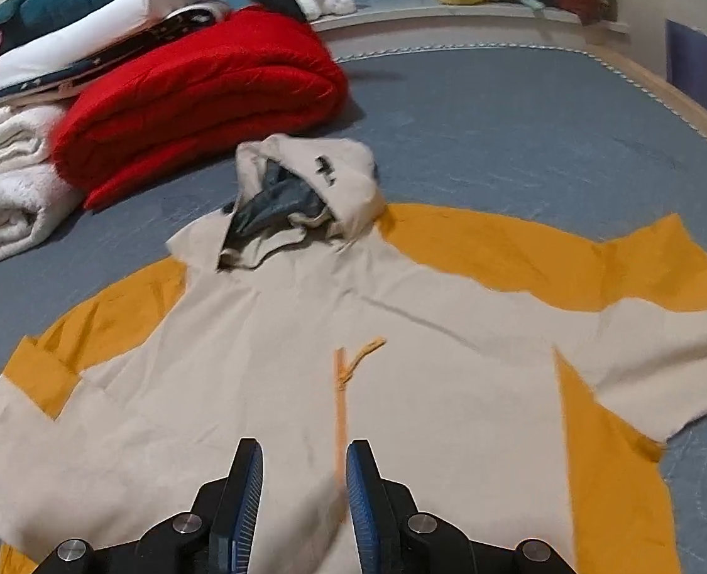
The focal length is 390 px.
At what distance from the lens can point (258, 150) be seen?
1.818 feet

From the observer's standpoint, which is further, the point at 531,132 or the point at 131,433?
the point at 531,132

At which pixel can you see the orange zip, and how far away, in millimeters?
(340,399), 292 millimeters

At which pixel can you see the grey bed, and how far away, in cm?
[520,129], 57.0 cm

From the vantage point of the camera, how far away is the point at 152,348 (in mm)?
358

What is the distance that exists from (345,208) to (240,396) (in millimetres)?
196

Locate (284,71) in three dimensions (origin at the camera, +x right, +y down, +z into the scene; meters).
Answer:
(-0.096, -0.353, 0.551)

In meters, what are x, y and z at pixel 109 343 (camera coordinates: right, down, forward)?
(-0.282, 0.058, 0.383)

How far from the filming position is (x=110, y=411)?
31.9cm

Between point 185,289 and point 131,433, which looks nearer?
point 131,433

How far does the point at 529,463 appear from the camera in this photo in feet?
0.751

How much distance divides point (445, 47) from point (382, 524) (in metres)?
1.215

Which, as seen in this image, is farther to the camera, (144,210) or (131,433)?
(144,210)

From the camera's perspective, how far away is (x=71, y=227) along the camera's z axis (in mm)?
678

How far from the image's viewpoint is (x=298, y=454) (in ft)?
0.859

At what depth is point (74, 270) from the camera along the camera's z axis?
0.543m

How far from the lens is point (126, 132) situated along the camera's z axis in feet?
1.864

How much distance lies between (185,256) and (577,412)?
406 millimetres

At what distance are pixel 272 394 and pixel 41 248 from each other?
74.2 cm

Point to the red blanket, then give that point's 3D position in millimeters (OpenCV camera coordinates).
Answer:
[199, 98], at (-238, -323, 552)
